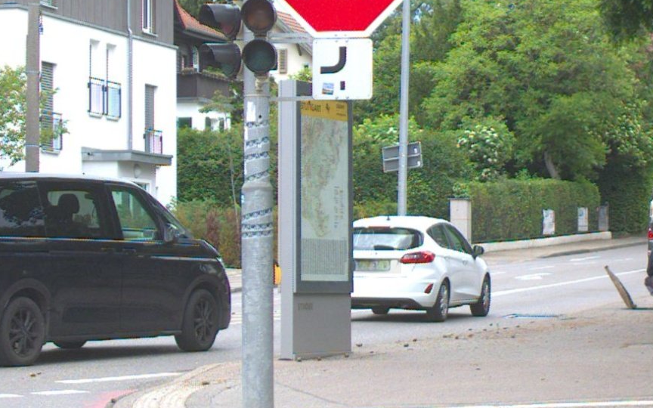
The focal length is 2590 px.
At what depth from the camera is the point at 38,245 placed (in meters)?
25.1

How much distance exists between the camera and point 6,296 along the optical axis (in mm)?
24534

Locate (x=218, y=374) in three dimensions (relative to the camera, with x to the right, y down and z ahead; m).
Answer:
(-0.93, 1.46, 22.40)

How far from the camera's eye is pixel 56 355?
2563cm

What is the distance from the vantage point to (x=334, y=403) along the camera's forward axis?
61.1ft

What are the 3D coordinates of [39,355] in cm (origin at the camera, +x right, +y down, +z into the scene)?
(-283, 149, 2553)

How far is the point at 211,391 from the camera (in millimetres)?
20765

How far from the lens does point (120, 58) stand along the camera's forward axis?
7319cm

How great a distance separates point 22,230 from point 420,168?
4869 centimetres

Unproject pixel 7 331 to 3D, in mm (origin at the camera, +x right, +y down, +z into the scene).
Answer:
(-3021, 1195, 24506)

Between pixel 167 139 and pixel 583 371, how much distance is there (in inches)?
2178

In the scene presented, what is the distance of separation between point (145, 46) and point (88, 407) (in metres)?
55.8

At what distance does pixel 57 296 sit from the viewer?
82.8 feet

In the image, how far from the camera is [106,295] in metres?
25.7

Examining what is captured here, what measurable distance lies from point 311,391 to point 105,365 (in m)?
4.34

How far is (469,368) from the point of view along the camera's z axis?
22081 mm
